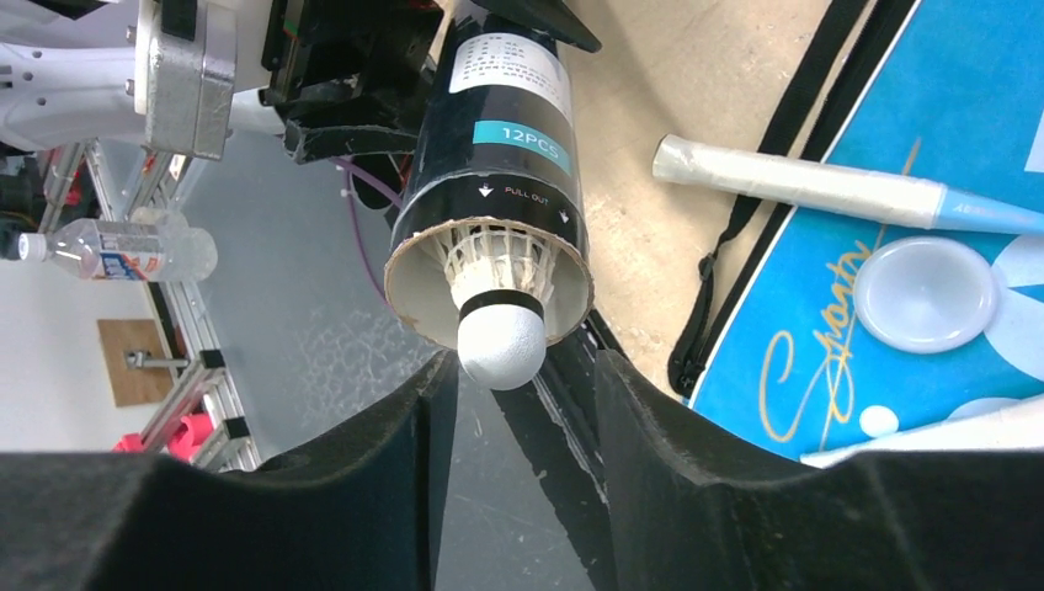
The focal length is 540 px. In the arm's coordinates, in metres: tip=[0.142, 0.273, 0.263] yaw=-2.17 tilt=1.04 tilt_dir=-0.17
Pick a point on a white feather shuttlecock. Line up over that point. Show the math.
White feather shuttlecock: at (500, 331)
Spot straight below the gripper: (526, 358)
Gap right in the image ≈ -0.006 m
Gap up in the image ≈ 0.008 m
Image right, in the arm's axes = (cos(yaw), sin(yaw)) = (cos(-2.17), sin(-2.17)) = (-0.564, -0.826)
Image up, in the arm's axes = (-sin(yaw), cos(yaw)) = (0.826, -0.564)
Move = gap right * image right + gap up * image up = -0.006 * (-0.564, -0.826) + 0.008 * (0.826, -0.564) = (0.010, 0.000) m
Target = tip + move = (0.142, 0.273) + (0.010, 0.000) = (0.152, 0.273) m
Distance to move = sqrt(0.010^2 + 0.000^2) = 0.010 m
Lined up to begin with (within 0.02 m)? 0.010 < 0.02, so yes
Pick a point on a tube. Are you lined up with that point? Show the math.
Tube: at (500, 136)
Spot straight below the gripper: (526, 358)
Gap right in the image ≈ -0.021 m
Gap up in the image ≈ 0.069 m
Image right, in the arm's axes = (cos(yaw), sin(yaw)) = (cos(-2.17), sin(-2.17)) = (-0.564, -0.826)
Image up, in the arm's axes = (-sin(yaw), cos(yaw)) = (0.826, -0.564)
Move = gap right * image right + gap up * image up = -0.021 * (-0.564, -0.826) + 0.069 * (0.826, -0.564) = (0.069, -0.022) m
Target = tip + move = (0.142, 0.273) + (0.069, -0.022) = (0.211, 0.251) m
Distance to move = sqrt(0.069^2 + (-0.022)^2) = 0.072 m
Lined up (within 0.02 m)? 0.072 >= 0.02, so no
